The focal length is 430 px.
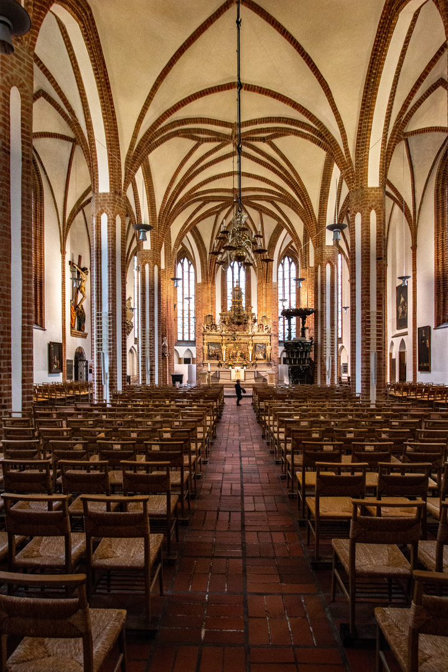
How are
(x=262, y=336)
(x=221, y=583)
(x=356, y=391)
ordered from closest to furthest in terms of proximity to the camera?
1. (x=221, y=583)
2. (x=356, y=391)
3. (x=262, y=336)

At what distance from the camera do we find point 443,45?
12047mm

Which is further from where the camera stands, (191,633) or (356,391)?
(356,391)

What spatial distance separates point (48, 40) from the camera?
11.8m

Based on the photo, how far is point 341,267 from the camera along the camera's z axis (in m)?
32.5

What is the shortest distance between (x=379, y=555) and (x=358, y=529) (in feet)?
1.84

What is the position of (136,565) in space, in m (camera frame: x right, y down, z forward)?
(-0.55, 1.45, 2.70)

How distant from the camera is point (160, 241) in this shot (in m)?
22.2

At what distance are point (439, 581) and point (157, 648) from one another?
179 centimetres

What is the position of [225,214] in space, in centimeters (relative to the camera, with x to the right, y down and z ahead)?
(12, -910, 3222)

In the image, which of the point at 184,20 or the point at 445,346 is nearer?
the point at 184,20

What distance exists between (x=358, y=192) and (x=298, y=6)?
17.4 feet

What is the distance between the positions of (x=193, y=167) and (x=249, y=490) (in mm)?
18689

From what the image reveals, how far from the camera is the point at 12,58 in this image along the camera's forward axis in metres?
7.46

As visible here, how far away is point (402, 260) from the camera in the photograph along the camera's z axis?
22.7 m

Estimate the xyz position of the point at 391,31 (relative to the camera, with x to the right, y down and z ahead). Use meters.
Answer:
(4.44, -8.10, 11.40)

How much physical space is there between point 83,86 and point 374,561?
14.3 m

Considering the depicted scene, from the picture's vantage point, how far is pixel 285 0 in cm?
1124

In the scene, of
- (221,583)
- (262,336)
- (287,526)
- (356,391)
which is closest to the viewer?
(221,583)

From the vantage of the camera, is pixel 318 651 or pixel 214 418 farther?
pixel 214 418

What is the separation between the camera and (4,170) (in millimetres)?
7277

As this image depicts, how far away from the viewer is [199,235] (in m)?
33.7

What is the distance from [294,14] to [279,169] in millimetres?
9558
